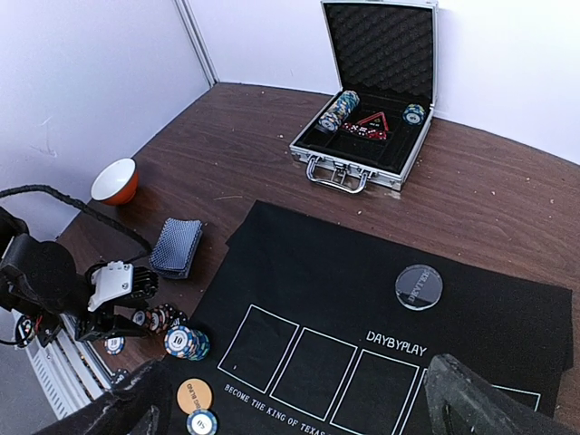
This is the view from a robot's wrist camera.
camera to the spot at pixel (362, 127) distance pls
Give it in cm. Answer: 55.2
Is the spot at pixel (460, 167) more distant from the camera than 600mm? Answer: No
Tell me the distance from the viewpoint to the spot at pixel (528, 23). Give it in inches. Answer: 12.5
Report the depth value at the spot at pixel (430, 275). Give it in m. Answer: 0.360
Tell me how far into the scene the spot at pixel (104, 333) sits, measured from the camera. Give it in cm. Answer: 30.9
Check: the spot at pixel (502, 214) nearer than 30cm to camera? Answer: No
